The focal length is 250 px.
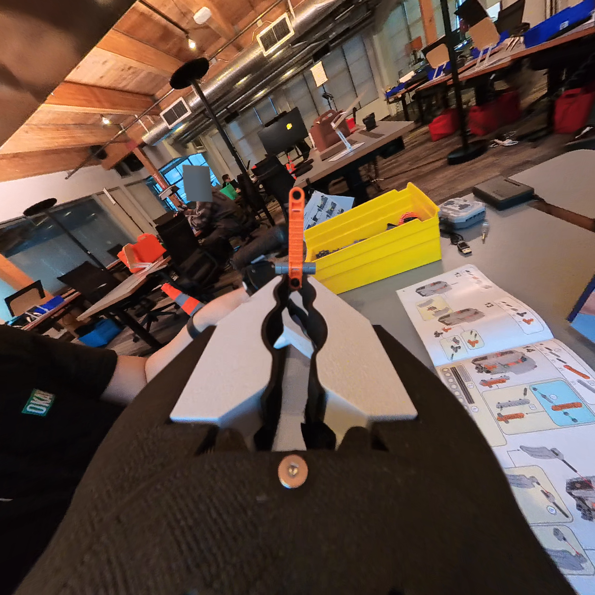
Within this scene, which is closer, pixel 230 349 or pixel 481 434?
pixel 481 434

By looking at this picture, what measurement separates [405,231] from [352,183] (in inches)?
51.67

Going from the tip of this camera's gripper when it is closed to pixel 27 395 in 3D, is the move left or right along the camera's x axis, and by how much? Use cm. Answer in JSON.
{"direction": "left", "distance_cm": 35.9}

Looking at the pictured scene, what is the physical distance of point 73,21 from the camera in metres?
2.075

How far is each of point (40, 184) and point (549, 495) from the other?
24.343 feet

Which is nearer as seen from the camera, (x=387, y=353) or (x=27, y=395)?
(x=387, y=353)

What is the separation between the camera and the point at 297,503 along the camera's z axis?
1.80 inches

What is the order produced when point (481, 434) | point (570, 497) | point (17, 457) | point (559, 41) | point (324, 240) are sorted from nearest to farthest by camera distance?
point (481, 434)
point (570, 497)
point (17, 457)
point (324, 240)
point (559, 41)

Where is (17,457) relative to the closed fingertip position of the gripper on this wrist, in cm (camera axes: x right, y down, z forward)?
(-33.2, 20.4, 14.5)

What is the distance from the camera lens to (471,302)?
0.357 metres

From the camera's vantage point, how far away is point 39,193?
4.827 m

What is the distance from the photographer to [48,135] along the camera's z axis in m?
4.650

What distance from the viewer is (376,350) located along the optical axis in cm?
8.3

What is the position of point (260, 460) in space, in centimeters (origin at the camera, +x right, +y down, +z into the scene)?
(-0.8, 3.4, 5.2)

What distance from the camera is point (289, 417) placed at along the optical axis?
362 mm

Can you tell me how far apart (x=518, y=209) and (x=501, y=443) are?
458 millimetres

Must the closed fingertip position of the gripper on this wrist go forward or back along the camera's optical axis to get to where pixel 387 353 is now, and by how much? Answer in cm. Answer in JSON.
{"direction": "back", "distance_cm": 7.1}

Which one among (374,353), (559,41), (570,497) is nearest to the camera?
(374,353)

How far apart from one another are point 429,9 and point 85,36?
19.242 feet

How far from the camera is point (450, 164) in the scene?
8.906 ft

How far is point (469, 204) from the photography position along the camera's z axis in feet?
1.649

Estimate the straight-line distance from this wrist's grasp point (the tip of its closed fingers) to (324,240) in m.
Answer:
0.547

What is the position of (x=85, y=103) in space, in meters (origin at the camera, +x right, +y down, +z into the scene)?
(-3.527, -3.238, 4.163)

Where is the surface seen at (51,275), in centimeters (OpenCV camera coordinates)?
(-485.4, -43.7, 492.2)

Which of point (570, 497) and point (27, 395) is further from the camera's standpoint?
point (27, 395)

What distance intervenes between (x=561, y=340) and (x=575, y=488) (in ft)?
0.490

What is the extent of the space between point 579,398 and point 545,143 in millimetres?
2929
